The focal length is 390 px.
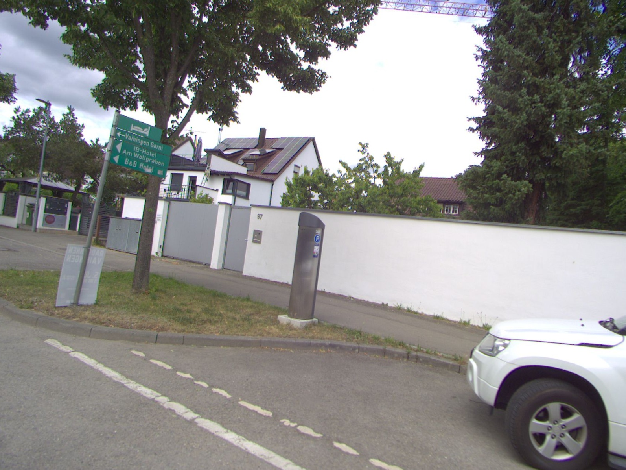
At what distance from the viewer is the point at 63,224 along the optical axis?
2062 centimetres

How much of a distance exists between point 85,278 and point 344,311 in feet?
15.7

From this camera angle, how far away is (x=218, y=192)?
98.6 ft

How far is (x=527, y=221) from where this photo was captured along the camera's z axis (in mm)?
9104

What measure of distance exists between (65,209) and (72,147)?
3020 mm

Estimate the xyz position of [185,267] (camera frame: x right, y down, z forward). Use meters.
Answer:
(-4.18, 1.04, 13.16)

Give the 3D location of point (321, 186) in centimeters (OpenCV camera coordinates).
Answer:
(53, -268, 2267)

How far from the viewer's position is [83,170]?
66.3 ft

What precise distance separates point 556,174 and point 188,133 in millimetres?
7886

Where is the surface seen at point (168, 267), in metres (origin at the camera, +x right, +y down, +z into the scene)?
(-4.63, 1.01, 12.88)

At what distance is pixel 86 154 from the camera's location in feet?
70.2

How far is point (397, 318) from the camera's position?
8276 millimetres

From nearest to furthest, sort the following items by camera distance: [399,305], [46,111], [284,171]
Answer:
[399,305], [46,111], [284,171]

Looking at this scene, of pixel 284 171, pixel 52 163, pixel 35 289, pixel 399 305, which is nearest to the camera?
pixel 35 289

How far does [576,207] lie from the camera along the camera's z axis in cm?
1479

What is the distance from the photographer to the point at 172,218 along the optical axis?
51.2ft

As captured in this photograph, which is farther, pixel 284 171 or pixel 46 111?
pixel 284 171

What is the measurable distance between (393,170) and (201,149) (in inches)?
684

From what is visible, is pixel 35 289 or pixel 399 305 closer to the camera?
pixel 35 289

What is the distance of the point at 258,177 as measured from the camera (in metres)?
34.3

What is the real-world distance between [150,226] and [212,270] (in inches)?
242

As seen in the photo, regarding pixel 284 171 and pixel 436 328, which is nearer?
pixel 436 328

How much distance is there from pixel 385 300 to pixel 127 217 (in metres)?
12.1
